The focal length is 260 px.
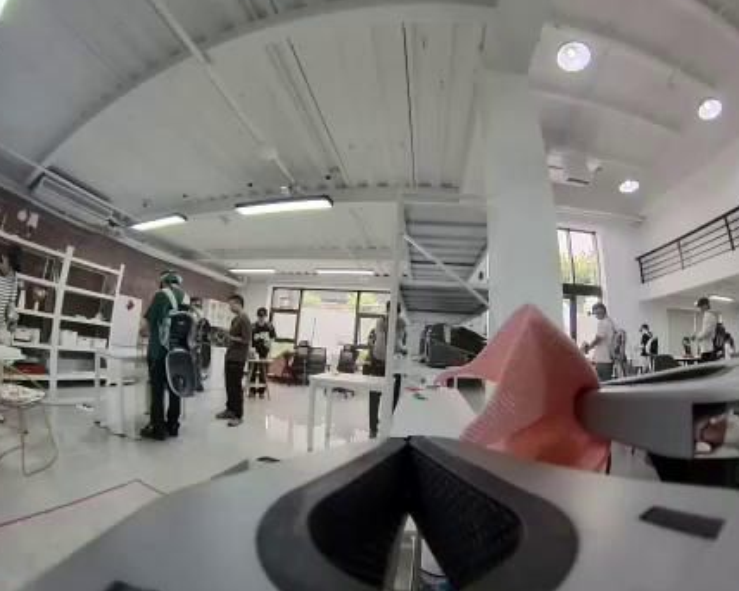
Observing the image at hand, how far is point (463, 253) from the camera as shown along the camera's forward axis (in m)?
1.86

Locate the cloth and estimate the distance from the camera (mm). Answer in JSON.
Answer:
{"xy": [543, 389], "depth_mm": 120}

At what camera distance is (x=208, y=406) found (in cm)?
329.0

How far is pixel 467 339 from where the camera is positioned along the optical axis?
4.047ft

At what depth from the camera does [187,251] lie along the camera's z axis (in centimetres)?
485.4

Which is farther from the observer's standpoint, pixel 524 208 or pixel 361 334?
pixel 361 334

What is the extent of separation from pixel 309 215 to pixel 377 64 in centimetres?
234.5

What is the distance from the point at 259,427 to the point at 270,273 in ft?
10.02

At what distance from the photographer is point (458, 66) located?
135.7 cm

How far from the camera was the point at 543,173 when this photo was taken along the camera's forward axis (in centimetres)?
92.6

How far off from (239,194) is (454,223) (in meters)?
2.92

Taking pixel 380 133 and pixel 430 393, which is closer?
pixel 380 133

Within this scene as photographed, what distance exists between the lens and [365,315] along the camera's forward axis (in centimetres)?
470.7

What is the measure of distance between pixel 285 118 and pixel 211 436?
3128 millimetres

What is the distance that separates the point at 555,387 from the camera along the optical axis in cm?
11.8

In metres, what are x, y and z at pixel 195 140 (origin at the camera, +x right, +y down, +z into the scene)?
(-1.738, -1.513, 2.168)

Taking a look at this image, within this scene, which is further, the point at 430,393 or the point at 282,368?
the point at 282,368

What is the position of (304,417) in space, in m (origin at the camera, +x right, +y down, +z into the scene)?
(-0.926, 1.676, 3.400)
